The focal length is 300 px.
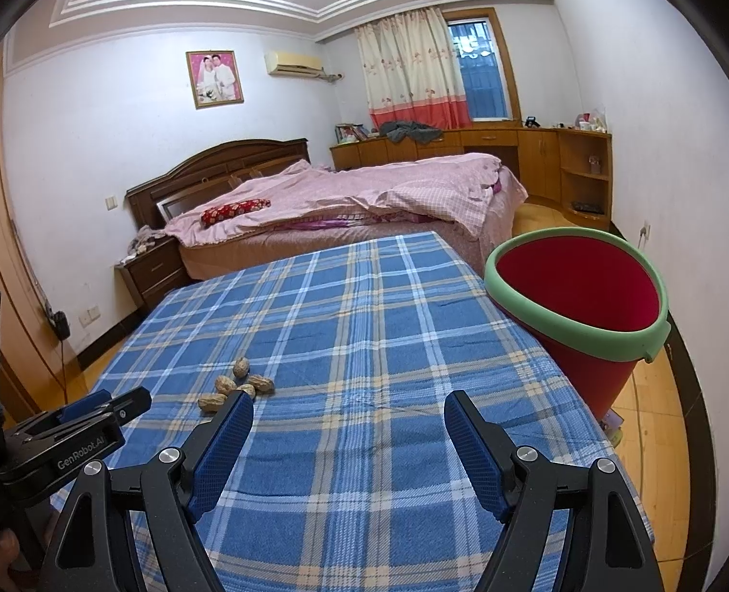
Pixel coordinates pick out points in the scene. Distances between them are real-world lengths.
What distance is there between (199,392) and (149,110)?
8.285ft

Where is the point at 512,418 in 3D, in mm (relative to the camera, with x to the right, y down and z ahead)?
(99, 80, 169)

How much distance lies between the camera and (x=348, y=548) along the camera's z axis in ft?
0.377

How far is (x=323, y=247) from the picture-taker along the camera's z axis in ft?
3.647

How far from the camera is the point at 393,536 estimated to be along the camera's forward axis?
0.118 metres

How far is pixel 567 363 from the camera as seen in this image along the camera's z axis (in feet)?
0.723

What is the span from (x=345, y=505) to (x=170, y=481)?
11.8 centimetres

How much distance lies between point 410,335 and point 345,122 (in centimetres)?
407.5

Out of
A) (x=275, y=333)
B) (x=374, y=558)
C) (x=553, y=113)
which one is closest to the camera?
(x=374, y=558)

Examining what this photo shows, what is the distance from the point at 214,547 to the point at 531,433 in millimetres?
213

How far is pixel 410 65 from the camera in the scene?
2682 millimetres

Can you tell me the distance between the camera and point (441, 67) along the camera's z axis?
2536mm

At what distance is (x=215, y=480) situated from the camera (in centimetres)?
6.9

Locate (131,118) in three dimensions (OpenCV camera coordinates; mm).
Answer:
(-1723, -1396, 1415)

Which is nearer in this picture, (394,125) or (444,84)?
(444,84)

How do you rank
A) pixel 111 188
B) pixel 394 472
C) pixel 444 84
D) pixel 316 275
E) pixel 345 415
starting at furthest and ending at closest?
pixel 444 84 → pixel 111 188 → pixel 316 275 → pixel 345 415 → pixel 394 472

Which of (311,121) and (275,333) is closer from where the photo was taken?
(275,333)

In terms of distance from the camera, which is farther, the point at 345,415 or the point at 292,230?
the point at 292,230

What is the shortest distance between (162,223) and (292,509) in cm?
234.9

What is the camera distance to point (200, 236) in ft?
5.190

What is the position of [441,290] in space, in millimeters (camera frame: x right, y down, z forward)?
(88, -6, 336)

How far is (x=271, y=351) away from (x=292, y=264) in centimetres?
25.1

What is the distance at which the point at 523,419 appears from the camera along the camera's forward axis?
0.540ft
